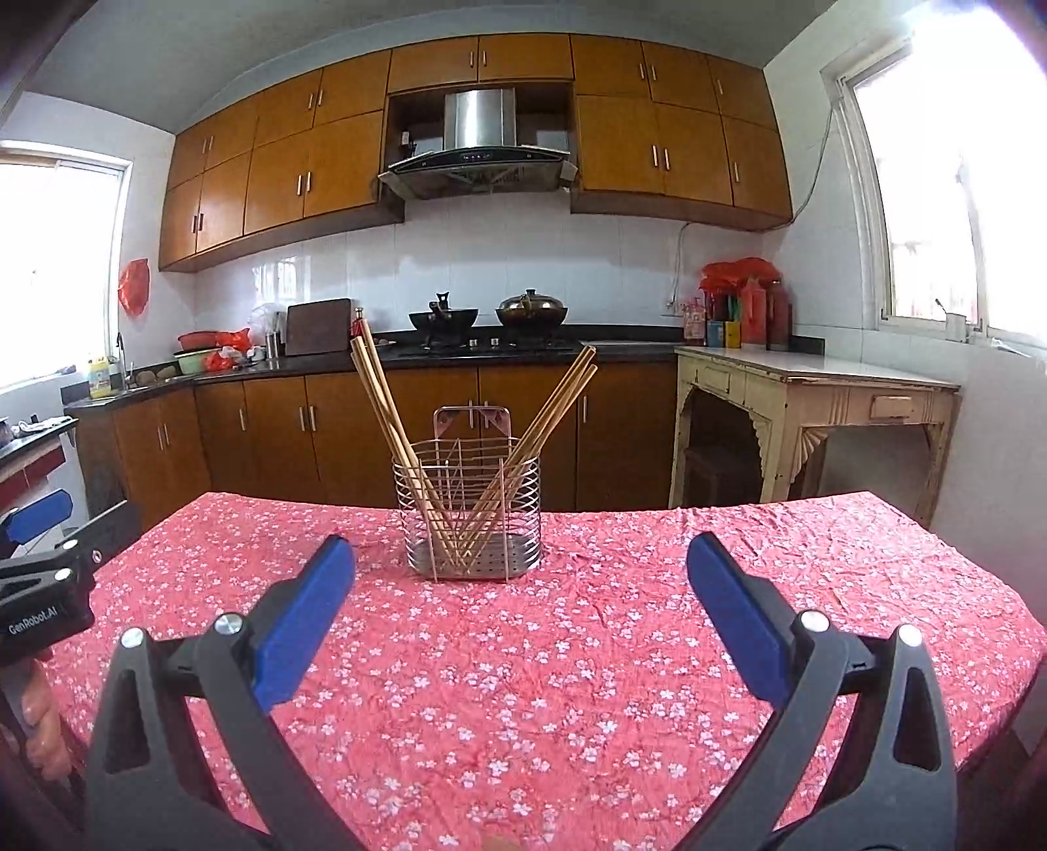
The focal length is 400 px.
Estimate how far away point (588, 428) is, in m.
1.551
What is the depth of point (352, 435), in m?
1.570
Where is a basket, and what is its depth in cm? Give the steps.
Position in the image: (492, 515)
Edges: (397, 493), (539, 492)
Span in the image = √((539 − 397)² + (493 − 492)²) = 142 px
Real span ≈ 14.7 cm
Distance from the camera = focal length × real span ÷ span in the image = 400 × 14.7 ÷ 142 = 41.4 cm
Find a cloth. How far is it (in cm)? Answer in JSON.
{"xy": [576, 707], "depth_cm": 23.5}
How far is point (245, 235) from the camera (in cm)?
152.9
